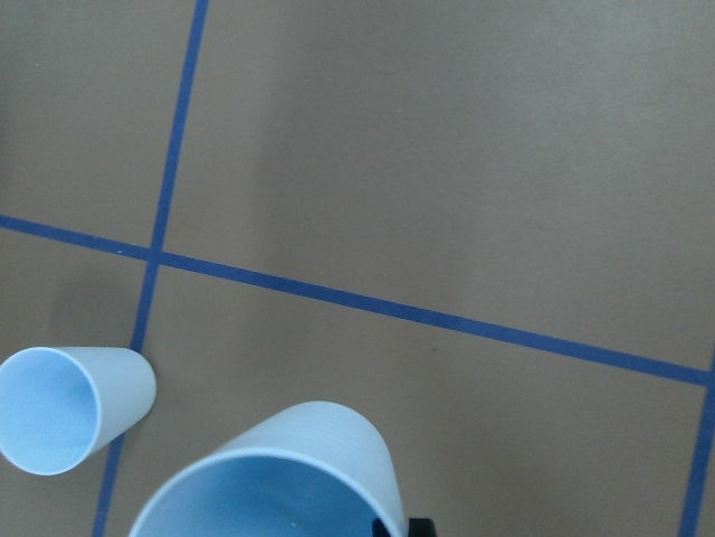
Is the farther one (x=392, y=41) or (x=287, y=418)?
(x=392, y=41)

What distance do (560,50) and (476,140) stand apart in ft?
0.257

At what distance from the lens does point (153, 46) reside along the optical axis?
0.391 m

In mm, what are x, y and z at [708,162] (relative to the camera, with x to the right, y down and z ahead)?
(220, -65, 321)

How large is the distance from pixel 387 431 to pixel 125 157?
0.282 meters

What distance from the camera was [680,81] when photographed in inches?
12.78

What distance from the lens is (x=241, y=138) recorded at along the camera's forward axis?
0.377 m

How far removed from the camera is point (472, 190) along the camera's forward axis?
0.347 meters

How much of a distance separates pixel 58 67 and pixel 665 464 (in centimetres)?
52.0

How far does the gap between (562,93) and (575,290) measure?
0.423ft

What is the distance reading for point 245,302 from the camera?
37.4 cm

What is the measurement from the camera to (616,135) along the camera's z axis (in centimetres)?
33.1

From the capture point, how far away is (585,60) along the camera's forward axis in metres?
0.335

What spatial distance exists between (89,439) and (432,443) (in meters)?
0.229

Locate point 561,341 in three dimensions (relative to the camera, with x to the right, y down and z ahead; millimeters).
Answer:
(132, 49, 335)

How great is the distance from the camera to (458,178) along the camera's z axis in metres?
0.349

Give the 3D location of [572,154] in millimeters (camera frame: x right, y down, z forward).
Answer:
(140, -73, 336)

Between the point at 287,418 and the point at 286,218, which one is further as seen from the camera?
the point at 286,218

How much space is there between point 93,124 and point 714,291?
0.452 metres

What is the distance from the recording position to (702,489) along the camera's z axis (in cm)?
31.8
